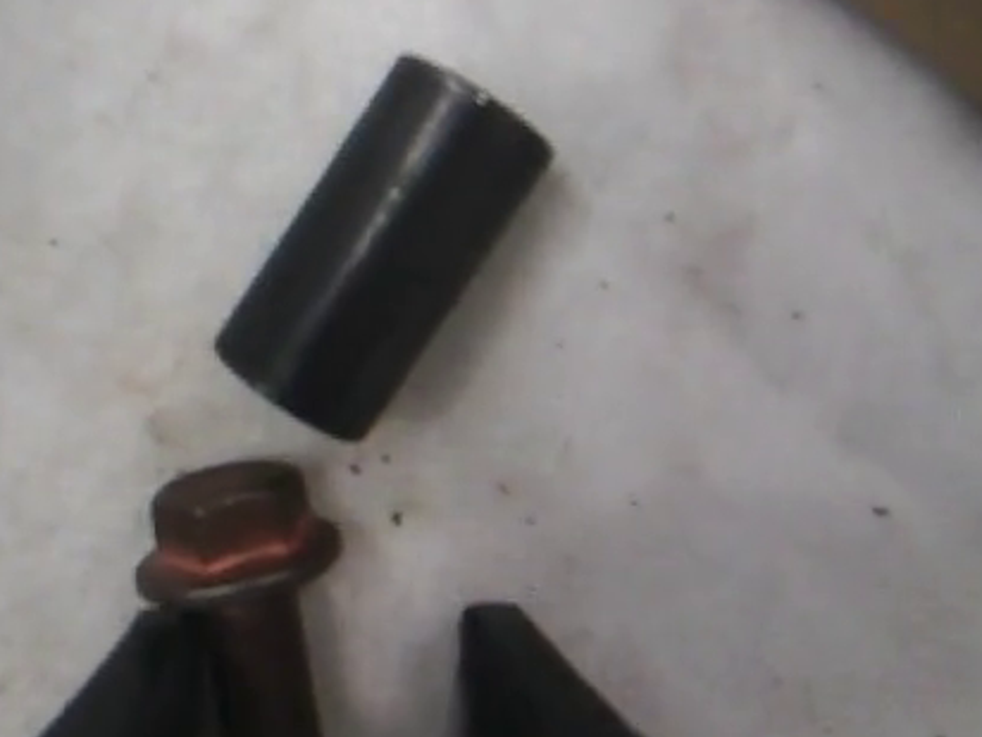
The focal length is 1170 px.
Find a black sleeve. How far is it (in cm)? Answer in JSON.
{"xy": [384, 244], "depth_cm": 10.5}
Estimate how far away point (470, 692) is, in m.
0.110
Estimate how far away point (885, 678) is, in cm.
12.0
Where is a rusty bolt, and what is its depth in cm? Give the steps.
Pixel: (241, 559)
Endpoints: (150, 552), (316, 510)
Apparent size = √((316 - 150)² + (552 - 510)²) = 171 px
Actual size ≈ 1.7 cm
Depth = focal length · actual size / apparent size = 1170 · 1.7 / 171 = 11.6 cm
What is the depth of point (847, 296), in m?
0.118
